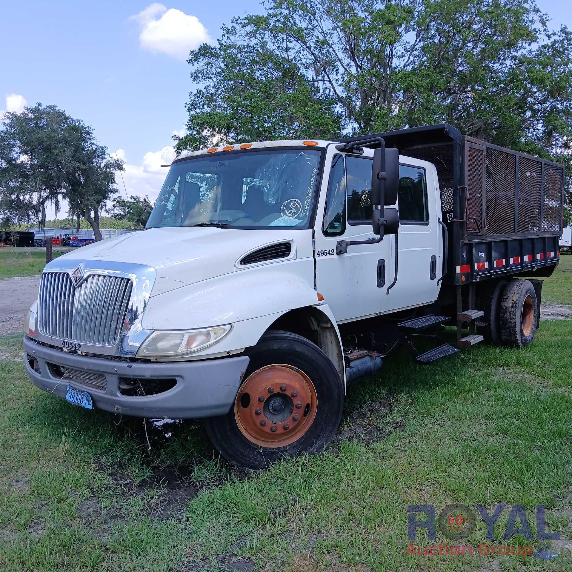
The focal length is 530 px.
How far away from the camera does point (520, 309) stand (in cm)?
733

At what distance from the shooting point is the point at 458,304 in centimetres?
623

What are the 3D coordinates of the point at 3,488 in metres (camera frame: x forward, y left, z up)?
(3.49, 1.88, -1.34)

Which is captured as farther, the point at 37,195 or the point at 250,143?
the point at 37,195

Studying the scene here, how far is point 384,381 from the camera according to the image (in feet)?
19.5

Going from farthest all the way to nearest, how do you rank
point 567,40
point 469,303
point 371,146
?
point 567,40, point 469,303, point 371,146

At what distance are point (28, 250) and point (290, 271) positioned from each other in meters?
47.0

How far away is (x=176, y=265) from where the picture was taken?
3.52m

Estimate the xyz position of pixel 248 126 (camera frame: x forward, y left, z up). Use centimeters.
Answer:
(2023, 145, 615)

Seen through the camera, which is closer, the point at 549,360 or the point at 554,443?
the point at 554,443

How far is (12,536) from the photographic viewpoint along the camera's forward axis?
9.77 feet

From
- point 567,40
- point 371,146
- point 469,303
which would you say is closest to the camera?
point 371,146

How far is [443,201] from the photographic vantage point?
6.56 meters

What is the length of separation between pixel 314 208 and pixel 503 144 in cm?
2097

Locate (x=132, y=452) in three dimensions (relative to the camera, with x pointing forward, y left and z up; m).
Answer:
(4.08, 1.19, -1.29)

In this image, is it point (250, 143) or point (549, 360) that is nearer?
point (250, 143)

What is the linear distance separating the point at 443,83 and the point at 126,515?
21.1 meters

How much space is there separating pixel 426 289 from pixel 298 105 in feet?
55.4

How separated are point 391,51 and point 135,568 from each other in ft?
77.5

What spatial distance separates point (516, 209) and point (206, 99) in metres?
18.3

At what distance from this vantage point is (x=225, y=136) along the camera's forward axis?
21297mm

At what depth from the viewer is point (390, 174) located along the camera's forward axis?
406 centimetres

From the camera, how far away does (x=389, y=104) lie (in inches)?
874
